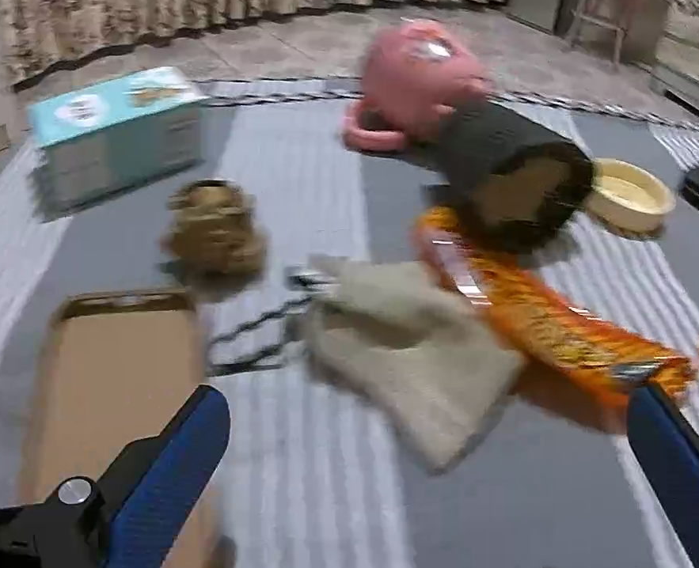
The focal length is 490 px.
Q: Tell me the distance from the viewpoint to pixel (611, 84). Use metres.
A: About 1.829 metres from the camera.
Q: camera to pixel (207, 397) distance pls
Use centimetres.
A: The depth is 10.3 centimetres.
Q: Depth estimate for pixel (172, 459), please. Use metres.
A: Estimated at 0.085 metres.
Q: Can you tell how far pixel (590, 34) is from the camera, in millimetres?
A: 2212 millimetres.
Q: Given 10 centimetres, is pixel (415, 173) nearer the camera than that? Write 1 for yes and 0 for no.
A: 0
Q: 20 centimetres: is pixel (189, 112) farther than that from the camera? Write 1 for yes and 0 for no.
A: 1
